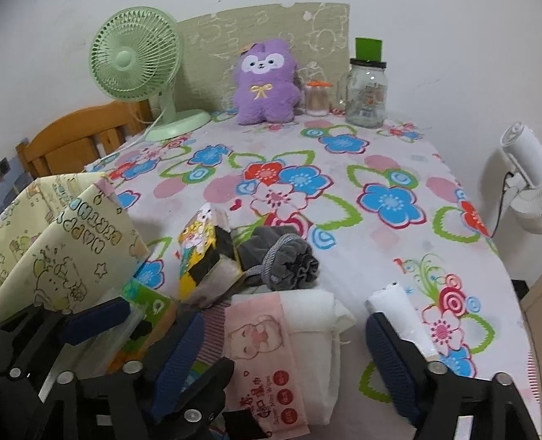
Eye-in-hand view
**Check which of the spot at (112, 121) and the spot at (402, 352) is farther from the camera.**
the spot at (112, 121)

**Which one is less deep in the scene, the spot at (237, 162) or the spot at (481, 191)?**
the spot at (237, 162)

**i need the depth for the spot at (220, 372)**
around 0.104 metres

